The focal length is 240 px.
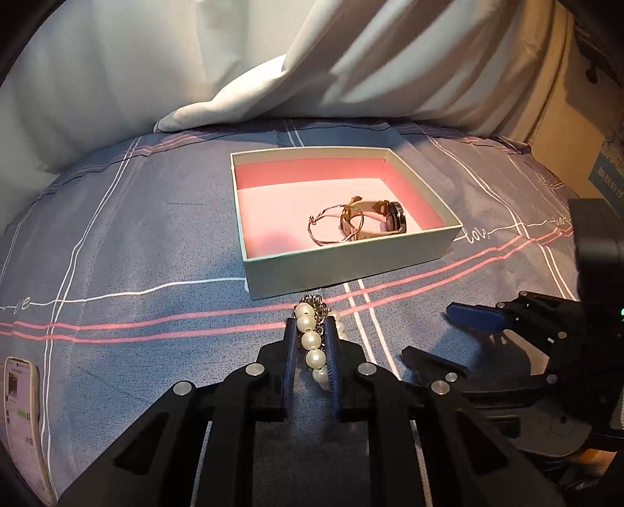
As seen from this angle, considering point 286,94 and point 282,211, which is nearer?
point 282,211

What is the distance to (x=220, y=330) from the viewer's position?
0.16 metres

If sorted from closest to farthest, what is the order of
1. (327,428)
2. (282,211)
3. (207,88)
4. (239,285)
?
(327,428) < (239,285) < (282,211) < (207,88)

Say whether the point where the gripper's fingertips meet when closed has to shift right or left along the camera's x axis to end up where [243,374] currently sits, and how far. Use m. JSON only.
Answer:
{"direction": "left", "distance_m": 0.023}

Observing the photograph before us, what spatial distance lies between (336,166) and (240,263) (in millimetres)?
169

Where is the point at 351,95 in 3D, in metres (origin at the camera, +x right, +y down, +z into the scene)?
(0.064, -0.273, 0.319)

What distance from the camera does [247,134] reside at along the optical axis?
0.35m

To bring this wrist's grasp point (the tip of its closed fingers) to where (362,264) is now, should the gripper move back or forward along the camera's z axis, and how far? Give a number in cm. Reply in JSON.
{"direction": "forward", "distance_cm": 5.5}

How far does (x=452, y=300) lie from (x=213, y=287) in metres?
0.21

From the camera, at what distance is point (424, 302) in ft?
0.63

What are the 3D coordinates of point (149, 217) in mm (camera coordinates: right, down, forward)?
(-184, -52, 223)

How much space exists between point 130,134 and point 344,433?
0.59 m

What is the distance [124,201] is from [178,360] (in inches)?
9.53

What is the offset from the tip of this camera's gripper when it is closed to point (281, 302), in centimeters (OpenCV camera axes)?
(-2.3, -0.5, 4.9)

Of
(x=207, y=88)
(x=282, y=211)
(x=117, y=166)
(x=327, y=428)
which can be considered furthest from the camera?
(x=207, y=88)

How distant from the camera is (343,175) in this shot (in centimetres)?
29.1

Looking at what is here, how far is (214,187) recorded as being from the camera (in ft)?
0.85

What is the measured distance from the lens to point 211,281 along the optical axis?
181 mm

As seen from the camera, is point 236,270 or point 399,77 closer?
point 236,270

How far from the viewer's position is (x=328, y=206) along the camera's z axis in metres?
0.26

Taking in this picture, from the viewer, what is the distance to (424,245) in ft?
0.64

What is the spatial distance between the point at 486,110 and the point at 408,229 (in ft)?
1.93

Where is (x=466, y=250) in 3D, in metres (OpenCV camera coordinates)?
(0.176, -0.015, 0.234)

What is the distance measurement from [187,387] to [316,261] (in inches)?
4.64

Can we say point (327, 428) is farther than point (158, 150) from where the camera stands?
No

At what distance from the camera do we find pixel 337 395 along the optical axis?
67mm

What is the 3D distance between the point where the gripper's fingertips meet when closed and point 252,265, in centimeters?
5.2
